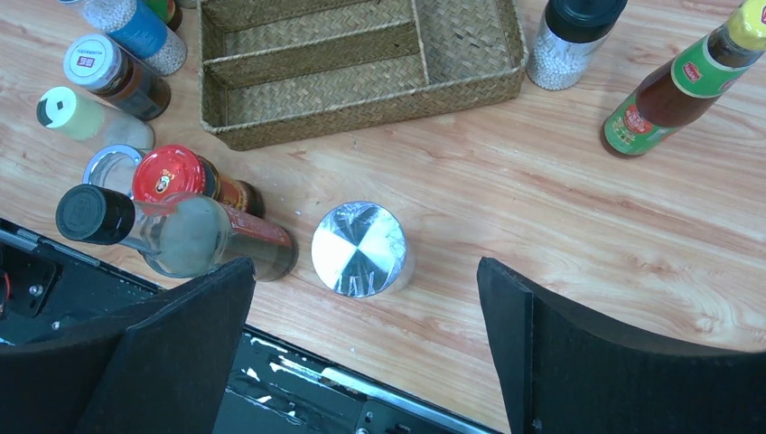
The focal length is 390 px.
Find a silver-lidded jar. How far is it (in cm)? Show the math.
Location: (362, 259)
Opposite edges: (344, 203), (374, 293)
Apparent size = sqrt((374 - 344)^2 + (293 - 203)^2) = 95 px
Physical size ≈ 6.8 cm
Distance = focal length * physical size / apparent size = 390 * 6.8 / 95 = 27.9 cm
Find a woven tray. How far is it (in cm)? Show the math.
Location: (322, 67)
Opposite edges: (200, 75), (522, 75)
Apparent size = 522 - 200 = 322 px
Physical size ≈ 35.1 cm
Distance = focal length * physical size / apparent size = 390 * 35.1 / 322 = 42.5 cm
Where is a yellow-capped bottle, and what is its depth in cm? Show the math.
Location: (679, 90)
Opposite edges: (674, 59), (710, 106)
Apparent size = sqrt((710 - 674)^2 + (106 - 59)^2) = 59 px
Physical size ≈ 4.5 cm
Distance = focal length * physical size / apparent size = 390 * 4.5 / 59 = 29.7 cm
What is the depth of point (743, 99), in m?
0.399
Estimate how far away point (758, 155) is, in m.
0.387
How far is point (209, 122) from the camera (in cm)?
43.7
